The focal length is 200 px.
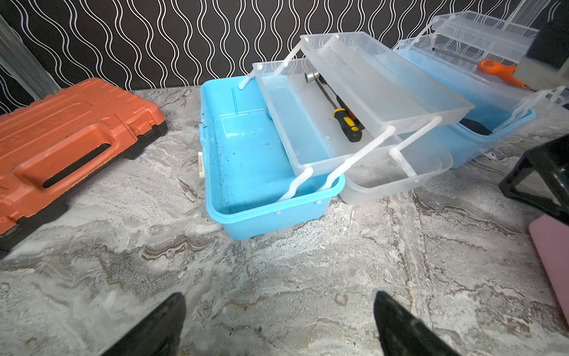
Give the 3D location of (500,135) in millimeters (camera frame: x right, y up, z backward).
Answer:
(320, 45, -289)

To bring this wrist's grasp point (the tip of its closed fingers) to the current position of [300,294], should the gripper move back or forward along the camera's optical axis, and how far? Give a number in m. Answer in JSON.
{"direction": "forward", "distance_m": 0.123}

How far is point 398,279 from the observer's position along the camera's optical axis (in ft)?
0.740

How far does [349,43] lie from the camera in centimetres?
34.5

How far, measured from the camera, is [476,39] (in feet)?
1.270

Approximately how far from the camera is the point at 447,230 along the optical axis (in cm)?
25.6

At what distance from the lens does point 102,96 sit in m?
0.356

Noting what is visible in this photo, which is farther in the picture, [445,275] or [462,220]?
[462,220]

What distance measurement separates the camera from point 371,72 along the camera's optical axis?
0.941 feet

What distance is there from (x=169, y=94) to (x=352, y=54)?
39.8cm

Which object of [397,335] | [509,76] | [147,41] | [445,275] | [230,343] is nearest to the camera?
[397,335]

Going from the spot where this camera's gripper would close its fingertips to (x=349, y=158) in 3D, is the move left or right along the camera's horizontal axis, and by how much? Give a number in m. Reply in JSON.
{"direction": "right", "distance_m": 0.072}

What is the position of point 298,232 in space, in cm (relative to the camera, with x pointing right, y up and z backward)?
(2.3, -7.7, -25.9)

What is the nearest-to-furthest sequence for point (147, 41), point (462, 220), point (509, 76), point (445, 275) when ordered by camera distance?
1. point (445, 275)
2. point (462, 220)
3. point (509, 76)
4. point (147, 41)

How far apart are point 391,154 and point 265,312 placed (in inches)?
8.13

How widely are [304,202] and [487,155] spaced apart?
0.335m

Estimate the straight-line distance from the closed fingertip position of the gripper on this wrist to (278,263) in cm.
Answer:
15.3

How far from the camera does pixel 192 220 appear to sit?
272mm

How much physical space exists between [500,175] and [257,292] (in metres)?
0.385

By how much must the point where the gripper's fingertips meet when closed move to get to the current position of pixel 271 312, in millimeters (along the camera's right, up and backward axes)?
(-9, -91, -114)

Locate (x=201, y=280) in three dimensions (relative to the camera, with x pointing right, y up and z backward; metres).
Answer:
(-0.090, -0.120, -0.228)

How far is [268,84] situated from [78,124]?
0.296 meters

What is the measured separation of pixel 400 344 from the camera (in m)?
0.075

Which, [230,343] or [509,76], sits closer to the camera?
[230,343]

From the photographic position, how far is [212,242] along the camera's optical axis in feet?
0.832

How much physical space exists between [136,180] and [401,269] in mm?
382

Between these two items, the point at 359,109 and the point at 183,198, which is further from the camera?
the point at 183,198
